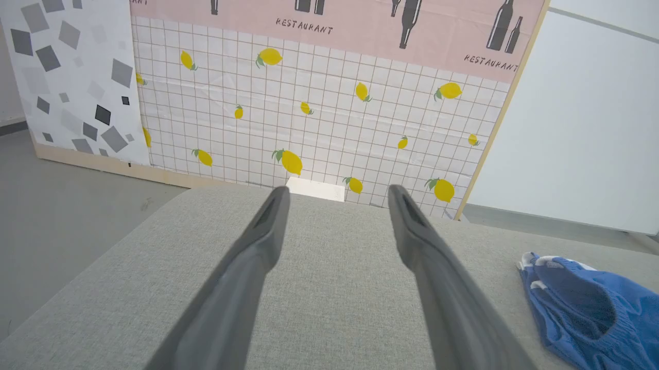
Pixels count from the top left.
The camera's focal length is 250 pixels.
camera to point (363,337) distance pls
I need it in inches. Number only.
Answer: 9.2
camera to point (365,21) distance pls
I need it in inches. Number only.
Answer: 29.6
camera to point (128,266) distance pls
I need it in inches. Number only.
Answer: 10.9
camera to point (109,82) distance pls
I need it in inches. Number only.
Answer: 34.7
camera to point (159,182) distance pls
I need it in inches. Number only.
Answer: 41.9
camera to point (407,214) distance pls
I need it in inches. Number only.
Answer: 4.0
